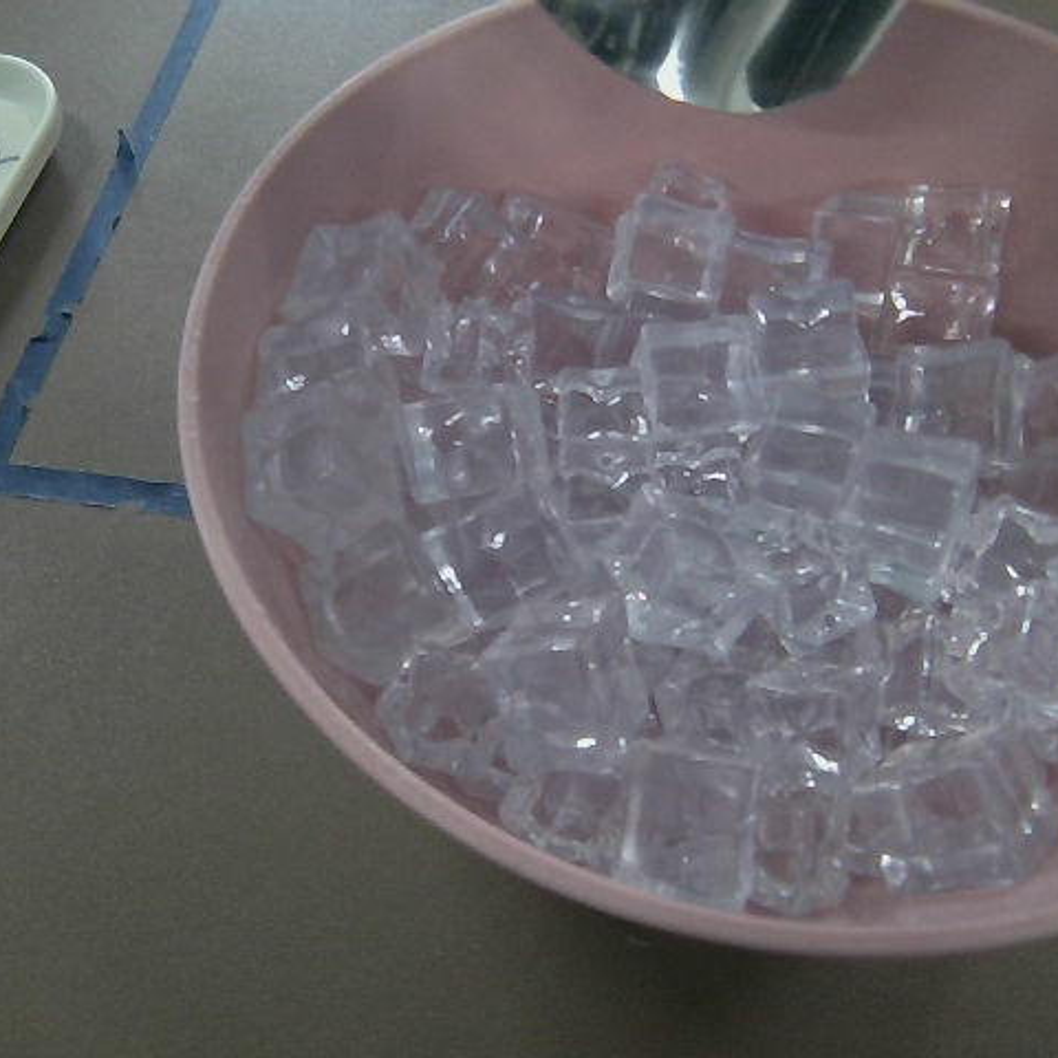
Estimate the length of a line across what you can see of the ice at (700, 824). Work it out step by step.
Real span ≈ 2.0 cm
Edges: (626, 818), (752, 829)
Apparent span = √((752 − 626)² + (829 − 818)²) = 126 px
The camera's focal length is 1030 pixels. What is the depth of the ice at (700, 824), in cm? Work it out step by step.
Depth = focal length × real span ÷ apparent span = 1030 × 2.0 ÷ 126 = 16.3 cm
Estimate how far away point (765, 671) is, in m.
0.187
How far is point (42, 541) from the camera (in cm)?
27.0
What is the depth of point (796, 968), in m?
0.213
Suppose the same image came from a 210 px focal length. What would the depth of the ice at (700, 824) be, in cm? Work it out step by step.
Depth = focal length × real span ÷ apparent span = 210 × 2.0 ÷ 126 = 3.3 cm
